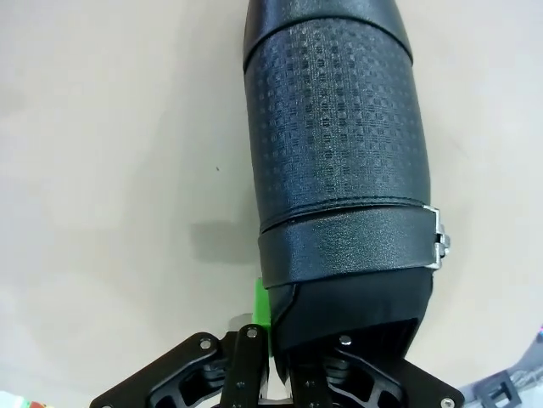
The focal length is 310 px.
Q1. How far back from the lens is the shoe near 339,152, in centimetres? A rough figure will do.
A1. 9

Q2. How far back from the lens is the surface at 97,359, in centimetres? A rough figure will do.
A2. 23

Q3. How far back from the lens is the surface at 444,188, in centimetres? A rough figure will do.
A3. 19

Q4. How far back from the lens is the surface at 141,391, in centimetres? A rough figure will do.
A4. 8

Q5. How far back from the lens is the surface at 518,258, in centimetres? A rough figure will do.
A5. 22

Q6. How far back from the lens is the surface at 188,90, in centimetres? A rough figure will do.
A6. 15

